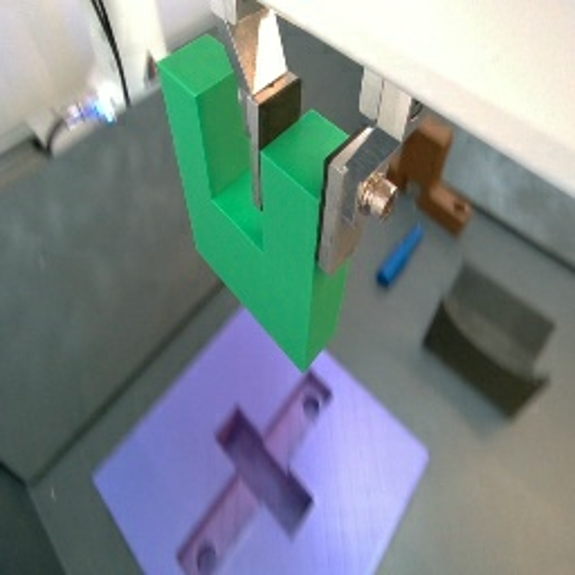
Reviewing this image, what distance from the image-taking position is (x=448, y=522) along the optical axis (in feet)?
1.180

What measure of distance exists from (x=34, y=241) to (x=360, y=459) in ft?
1.246

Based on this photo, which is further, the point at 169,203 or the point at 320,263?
the point at 169,203

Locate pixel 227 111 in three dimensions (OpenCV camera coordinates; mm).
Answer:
(-27, -68, 179)

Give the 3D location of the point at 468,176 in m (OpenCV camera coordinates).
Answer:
(0.309, -0.141, 0.576)

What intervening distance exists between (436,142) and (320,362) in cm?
30.3

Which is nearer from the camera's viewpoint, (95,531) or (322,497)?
(322,497)

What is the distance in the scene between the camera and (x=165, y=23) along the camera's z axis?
2.765 ft

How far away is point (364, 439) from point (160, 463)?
7.84 inches

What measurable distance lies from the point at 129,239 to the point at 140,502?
0.228 meters

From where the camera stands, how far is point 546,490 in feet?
1.223

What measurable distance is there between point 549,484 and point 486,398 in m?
0.085

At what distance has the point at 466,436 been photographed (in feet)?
1.312

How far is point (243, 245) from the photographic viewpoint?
19.3 centimetres

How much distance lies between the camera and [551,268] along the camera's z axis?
513 mm

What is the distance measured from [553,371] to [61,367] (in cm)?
58.9

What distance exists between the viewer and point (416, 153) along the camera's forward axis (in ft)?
1.735

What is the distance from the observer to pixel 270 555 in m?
0.300

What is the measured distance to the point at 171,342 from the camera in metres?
0.460

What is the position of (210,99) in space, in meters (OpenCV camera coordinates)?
(-0.034, -0.068, 0.168)

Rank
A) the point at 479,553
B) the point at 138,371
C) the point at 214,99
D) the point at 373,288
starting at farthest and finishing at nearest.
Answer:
the point at 373,288 → the point at 138,371 → the point at 479,553 → the point at 214,99

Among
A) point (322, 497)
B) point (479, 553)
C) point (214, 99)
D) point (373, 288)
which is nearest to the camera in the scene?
point (214, 99)

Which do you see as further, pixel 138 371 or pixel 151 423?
pixel 138 371
